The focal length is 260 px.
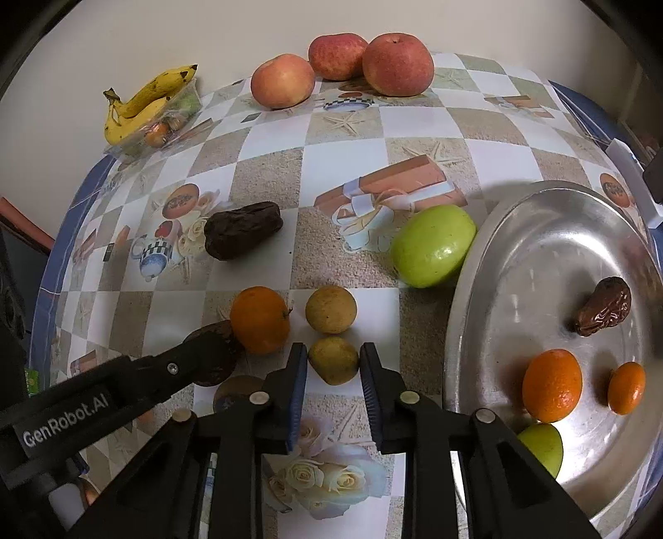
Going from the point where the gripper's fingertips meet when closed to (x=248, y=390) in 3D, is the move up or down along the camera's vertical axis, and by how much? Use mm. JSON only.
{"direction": "down", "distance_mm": 27}

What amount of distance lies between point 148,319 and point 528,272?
0.287 m

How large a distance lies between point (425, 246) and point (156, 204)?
0.271m

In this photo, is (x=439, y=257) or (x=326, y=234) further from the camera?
(x=326, y=234)

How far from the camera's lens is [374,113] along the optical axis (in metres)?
0.194

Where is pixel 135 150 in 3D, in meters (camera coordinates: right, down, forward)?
(-0.333, -0.229, 0.293)

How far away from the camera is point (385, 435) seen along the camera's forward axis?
0.213 feet

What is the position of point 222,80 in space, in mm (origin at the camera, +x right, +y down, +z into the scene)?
(-186, -352, 302)

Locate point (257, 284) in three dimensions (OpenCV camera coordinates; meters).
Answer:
(-0.048, 0.000, 0.163)

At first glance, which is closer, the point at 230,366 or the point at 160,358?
the point at 160,358

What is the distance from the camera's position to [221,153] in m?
0.220

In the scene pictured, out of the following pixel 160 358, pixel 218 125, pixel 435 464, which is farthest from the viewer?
pixel 218 125

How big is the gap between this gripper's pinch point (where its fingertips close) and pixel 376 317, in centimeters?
3.2

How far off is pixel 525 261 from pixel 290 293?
0.500 feet

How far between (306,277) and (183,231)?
13.1 cm

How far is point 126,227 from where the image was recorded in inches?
9.06

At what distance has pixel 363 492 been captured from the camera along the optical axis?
105 millimetres

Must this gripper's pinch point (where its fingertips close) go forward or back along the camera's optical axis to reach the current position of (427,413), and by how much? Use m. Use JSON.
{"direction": "back", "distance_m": 0.062}

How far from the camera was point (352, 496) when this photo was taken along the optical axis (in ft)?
0.346

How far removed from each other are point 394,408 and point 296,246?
0.120 meters

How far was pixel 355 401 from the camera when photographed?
0.126 meters

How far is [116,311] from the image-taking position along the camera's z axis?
189 millimetres

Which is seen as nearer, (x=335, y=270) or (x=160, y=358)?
(x=160, y=358)

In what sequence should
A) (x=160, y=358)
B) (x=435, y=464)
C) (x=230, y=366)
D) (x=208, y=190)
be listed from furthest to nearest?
(x=208, y=190)
(x=230, y=366)
(x=160, y=358)
(x=435, y=464)

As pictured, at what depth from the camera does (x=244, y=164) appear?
20.3 centimetres

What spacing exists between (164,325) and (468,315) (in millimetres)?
206

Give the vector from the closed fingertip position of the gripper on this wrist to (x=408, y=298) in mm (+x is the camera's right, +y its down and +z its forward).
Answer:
(43, -29, 10)
